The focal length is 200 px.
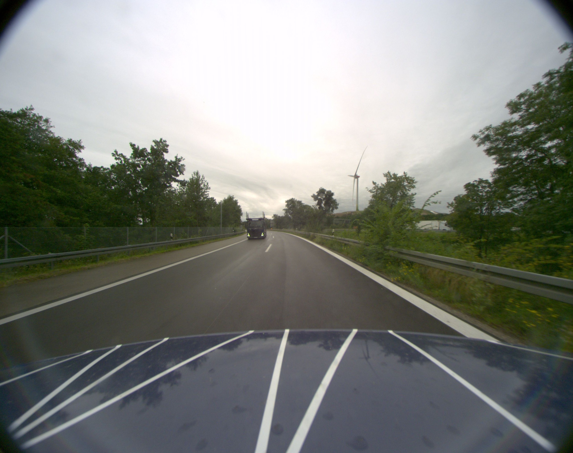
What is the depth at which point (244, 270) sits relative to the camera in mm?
7980

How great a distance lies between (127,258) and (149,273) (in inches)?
209

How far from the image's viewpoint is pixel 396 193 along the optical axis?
26574mm

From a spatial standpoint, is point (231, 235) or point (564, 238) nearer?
point (564, 238)

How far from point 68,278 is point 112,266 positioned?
7.49 ft

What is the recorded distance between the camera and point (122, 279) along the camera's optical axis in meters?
7.43

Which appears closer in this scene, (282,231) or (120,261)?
(120,261)

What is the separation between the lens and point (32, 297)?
5.56 metres

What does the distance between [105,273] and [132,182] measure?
1331 centimetres

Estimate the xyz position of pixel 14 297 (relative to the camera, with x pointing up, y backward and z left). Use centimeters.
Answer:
(-193, -564, 766)

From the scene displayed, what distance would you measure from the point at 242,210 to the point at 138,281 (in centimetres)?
7158

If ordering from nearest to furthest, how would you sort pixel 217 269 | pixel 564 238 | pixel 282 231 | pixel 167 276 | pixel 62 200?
1. pixel 167 276
2. pixel 217 269
3. pixel 564 238
4. pixel 62 200
5. pixel 282 231

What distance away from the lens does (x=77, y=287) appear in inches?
252

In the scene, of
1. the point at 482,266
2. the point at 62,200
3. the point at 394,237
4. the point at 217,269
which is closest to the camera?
the point at 394,237

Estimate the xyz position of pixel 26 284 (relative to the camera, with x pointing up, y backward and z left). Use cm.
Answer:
(-188, -677, 879)

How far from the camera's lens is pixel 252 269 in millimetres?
8170

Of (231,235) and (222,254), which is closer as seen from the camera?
(222,254)

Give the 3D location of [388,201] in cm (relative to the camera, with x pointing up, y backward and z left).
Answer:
(390, -2891, -1443)

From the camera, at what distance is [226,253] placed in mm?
13545

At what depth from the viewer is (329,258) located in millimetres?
9977

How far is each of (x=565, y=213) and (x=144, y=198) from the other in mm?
28268

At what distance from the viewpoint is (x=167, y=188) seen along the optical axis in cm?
2112

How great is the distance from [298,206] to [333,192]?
31597 mm
